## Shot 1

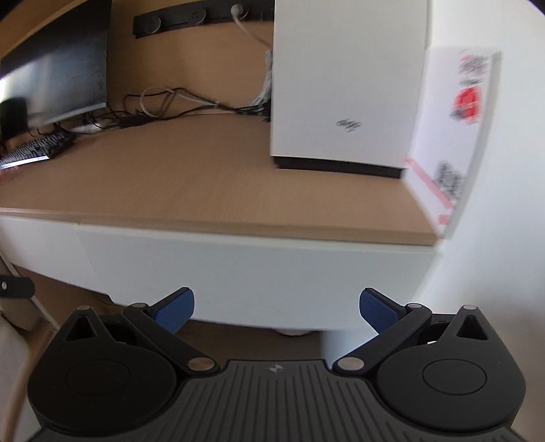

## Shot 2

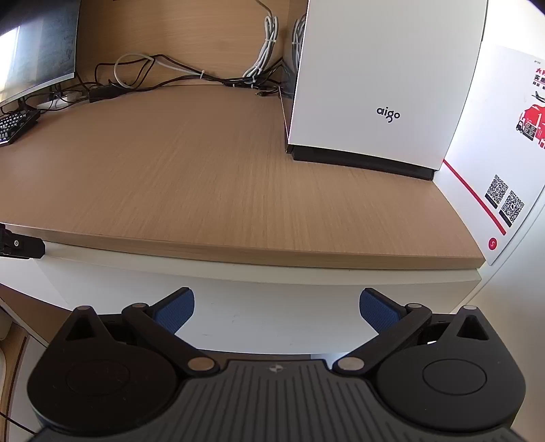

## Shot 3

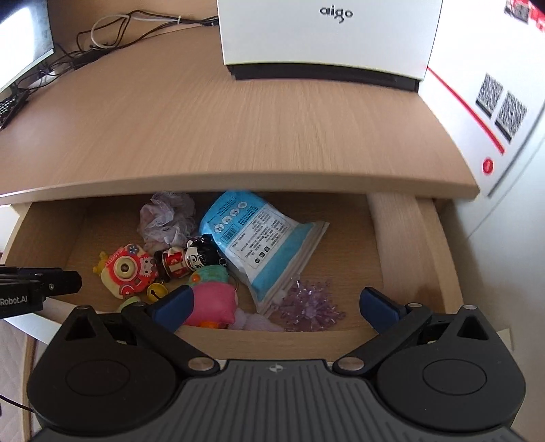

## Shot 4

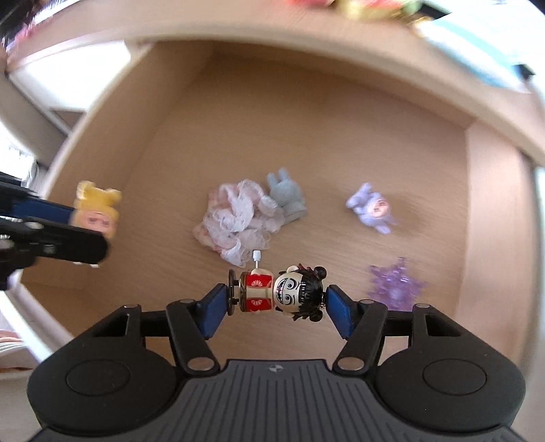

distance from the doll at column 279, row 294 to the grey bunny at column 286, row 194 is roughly one hundred twenty-four millimetres
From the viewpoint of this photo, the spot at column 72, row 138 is one hundred sixty-five millimetres away.
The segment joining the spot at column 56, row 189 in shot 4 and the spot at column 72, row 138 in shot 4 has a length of forty-eight millimetres.
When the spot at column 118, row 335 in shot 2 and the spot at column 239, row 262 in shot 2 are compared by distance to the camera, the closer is the spot at column 118, row 335 in shot 2.
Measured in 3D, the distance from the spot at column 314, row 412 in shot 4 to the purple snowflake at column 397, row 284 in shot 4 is two hundred twelve millimetres.
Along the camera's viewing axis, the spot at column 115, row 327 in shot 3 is seventy-two millimetres out.
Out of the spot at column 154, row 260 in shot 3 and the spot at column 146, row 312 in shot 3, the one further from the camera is the spot at column 154, row 260 in shot 3.
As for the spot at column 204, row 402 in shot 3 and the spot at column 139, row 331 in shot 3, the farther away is the spot at column 139, row 331 in shot 3.
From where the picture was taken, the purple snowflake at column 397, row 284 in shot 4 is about two hundred eighteen millimetres away.
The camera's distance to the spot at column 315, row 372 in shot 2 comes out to fifty-two millimetres.
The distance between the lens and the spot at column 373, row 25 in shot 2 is one hundred fifty millimetres.
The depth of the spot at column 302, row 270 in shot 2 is one hundred seventy-six millimetres.
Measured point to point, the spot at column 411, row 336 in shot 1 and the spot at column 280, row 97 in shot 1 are two hundred seventy-nine millimetres apart.
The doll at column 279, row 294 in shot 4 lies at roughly one hundred twenty millimetres from the camera.
